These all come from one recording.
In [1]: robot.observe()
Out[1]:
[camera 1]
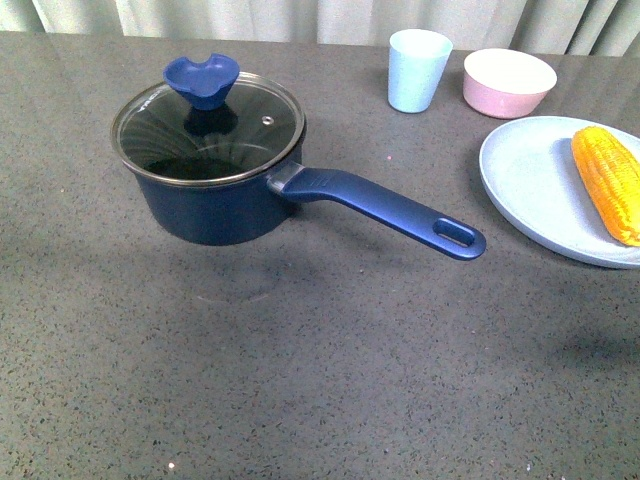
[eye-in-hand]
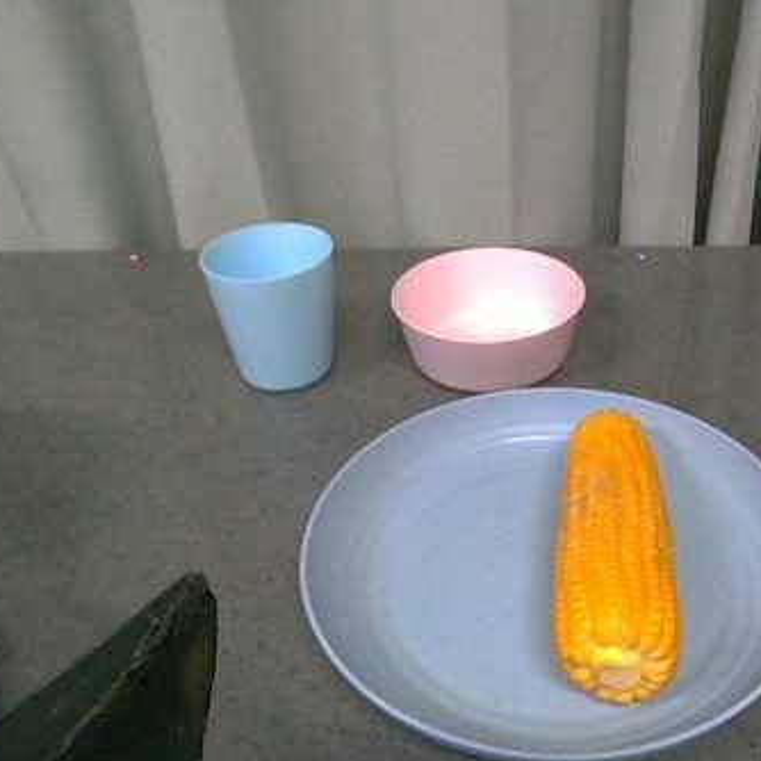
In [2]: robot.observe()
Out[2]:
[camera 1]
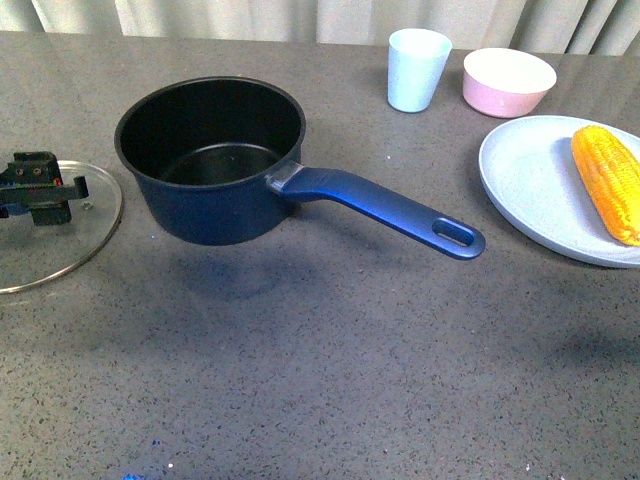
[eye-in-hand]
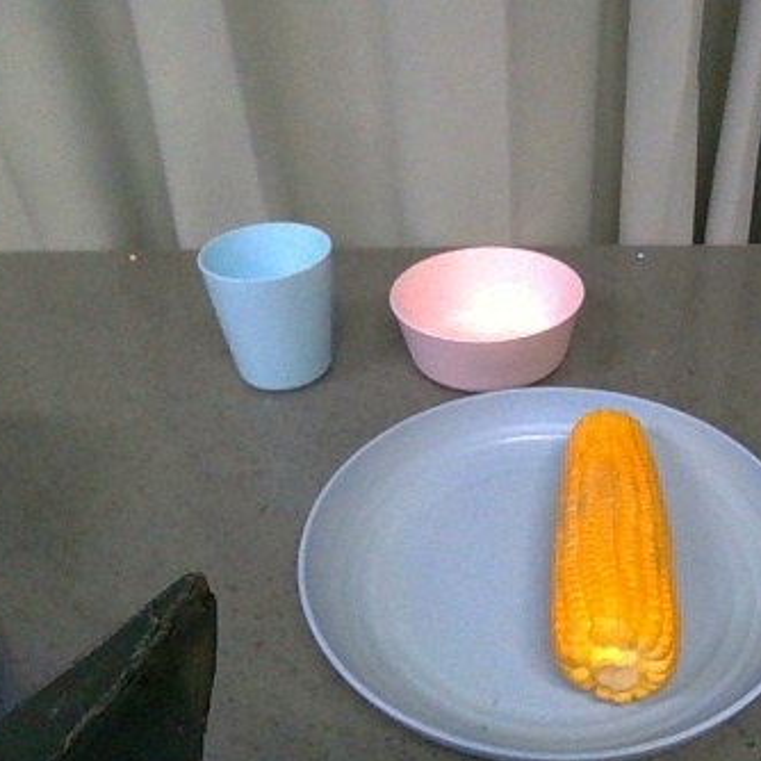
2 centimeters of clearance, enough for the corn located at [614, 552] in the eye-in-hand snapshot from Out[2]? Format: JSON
{"value": false}
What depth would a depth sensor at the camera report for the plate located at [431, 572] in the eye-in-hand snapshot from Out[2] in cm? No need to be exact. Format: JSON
{"value_cm": 41}
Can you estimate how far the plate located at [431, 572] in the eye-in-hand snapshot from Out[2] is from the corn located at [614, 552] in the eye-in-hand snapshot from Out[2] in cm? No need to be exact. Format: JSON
{"value_cm": 9}
